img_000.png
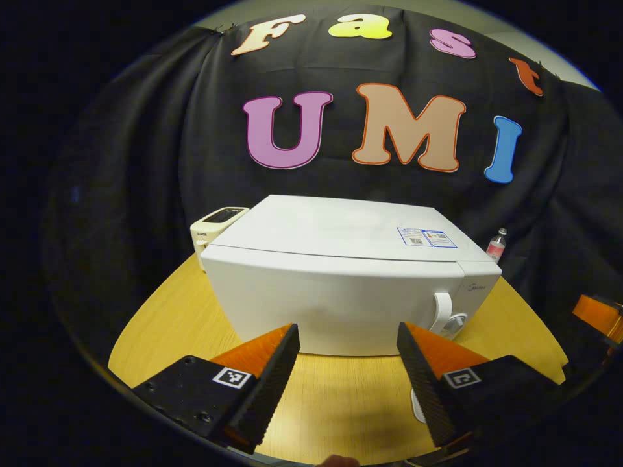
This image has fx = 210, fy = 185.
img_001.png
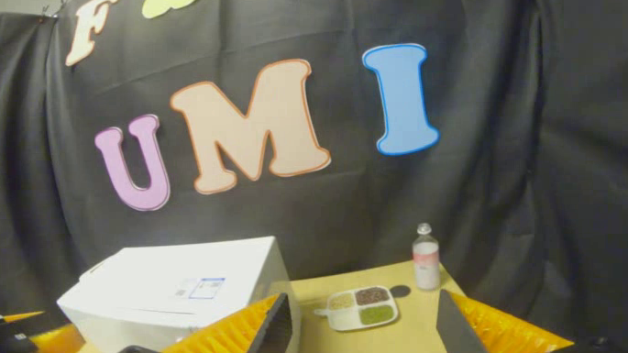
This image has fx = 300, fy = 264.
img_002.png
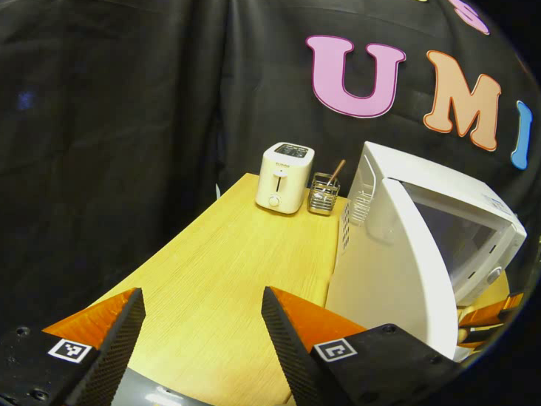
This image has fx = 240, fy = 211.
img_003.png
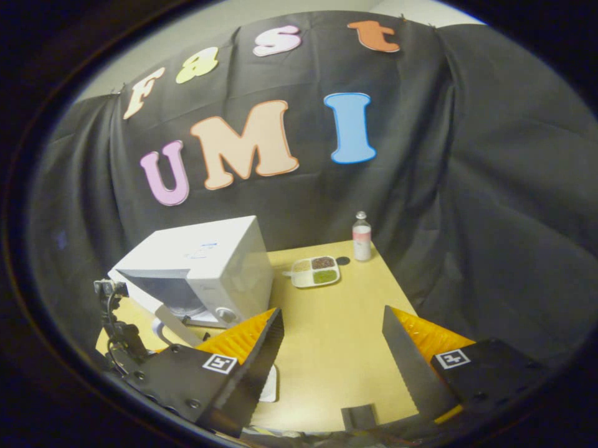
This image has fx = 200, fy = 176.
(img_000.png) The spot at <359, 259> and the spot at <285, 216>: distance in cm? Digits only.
16.2
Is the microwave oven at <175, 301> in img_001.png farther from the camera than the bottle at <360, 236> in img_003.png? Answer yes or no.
no
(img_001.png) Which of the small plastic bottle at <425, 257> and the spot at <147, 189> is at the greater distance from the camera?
spot at <147, 189>
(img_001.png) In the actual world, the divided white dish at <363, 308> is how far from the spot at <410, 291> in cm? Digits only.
12.7
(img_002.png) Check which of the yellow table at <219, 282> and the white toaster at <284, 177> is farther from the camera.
white toaster
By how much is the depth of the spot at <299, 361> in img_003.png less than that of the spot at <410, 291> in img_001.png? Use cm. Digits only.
28.9
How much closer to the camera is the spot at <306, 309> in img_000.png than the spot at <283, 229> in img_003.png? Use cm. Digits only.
53.3
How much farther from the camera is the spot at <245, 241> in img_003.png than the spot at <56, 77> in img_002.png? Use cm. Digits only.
26.8
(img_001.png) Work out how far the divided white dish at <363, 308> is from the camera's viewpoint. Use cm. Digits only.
59.9
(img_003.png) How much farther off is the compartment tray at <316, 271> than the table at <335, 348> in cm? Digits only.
27.7
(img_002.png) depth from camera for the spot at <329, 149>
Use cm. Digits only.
78.0
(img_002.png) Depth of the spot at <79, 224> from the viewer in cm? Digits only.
34.7
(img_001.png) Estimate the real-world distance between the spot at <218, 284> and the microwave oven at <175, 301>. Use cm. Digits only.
7.9
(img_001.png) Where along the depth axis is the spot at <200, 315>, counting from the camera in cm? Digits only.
33.8
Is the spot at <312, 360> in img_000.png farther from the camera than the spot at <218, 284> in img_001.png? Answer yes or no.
no
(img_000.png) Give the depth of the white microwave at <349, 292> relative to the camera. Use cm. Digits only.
22.3
